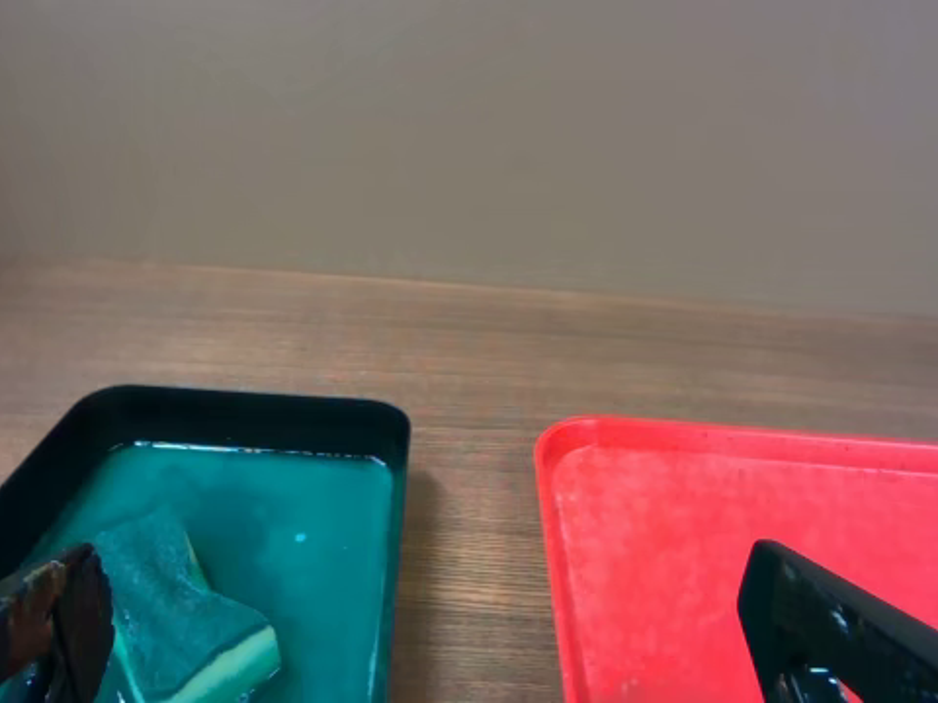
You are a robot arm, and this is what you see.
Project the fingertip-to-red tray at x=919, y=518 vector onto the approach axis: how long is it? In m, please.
0.207
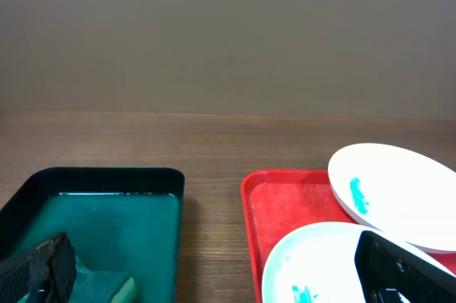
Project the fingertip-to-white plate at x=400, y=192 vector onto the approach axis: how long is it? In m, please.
0.245
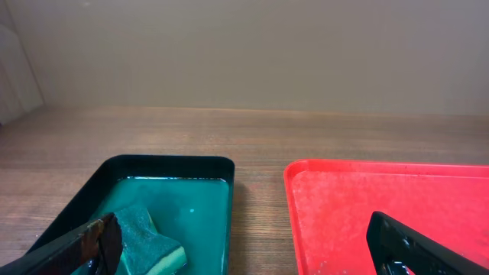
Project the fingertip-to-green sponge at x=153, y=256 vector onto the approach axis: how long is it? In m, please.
0.086
